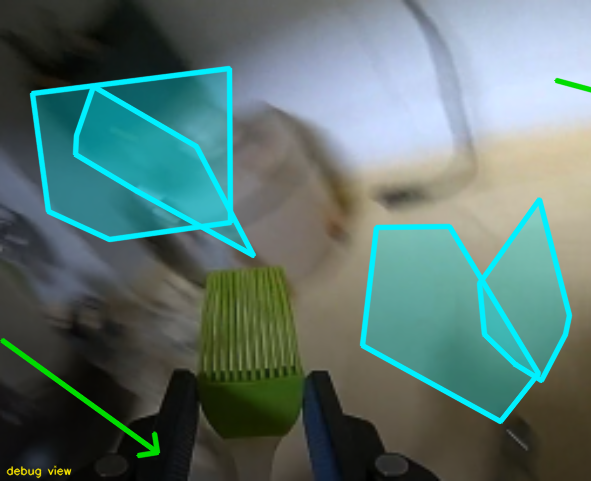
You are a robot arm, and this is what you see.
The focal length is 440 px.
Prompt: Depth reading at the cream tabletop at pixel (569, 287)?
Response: 337 mm

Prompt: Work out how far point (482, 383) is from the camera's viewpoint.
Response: 318 mm

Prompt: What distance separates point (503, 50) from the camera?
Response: 398 mm

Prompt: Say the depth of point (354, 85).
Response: 493 mm

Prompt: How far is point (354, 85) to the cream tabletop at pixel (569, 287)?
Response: 323 mm

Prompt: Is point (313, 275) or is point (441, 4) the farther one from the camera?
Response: point (313, 275)

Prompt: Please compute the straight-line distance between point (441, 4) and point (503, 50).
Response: 82 mm

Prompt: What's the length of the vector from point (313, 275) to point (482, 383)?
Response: 259 mm

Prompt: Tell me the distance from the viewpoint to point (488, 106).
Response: 448 mm

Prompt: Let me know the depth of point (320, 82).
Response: 505 mm

